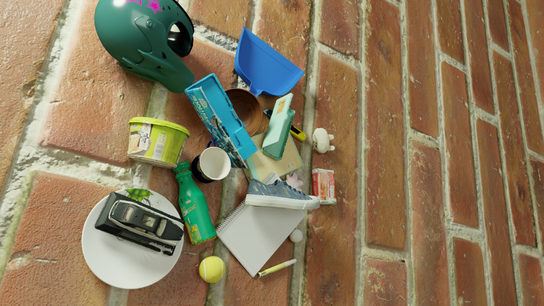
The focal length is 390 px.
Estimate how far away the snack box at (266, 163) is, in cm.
117.2
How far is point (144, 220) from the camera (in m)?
0.849
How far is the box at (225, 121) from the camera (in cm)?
100.9
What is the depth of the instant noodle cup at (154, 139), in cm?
94.3
